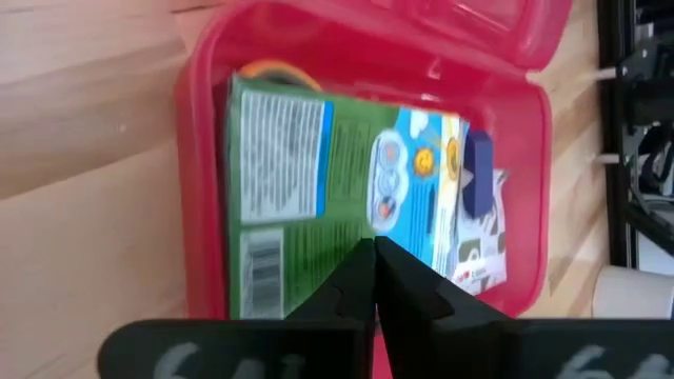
How far is the carton @ (315, 200) from the point at (120, 172)?
61 mm.

Camera-to-carton @ (315, 200) range?
113 mm.

depth from camera for the point at (105, 224)
103 mm.

How far is the point at (120, 172) from where the picture was taken?
105 mm.

Could you check which is nearer to the camera, the point at (368, 190) or the point at (388, 275)?
The point at (388, 275).

How much extra depth does the point at (290, 271) have over the point at (593, 351)?
74 mm.

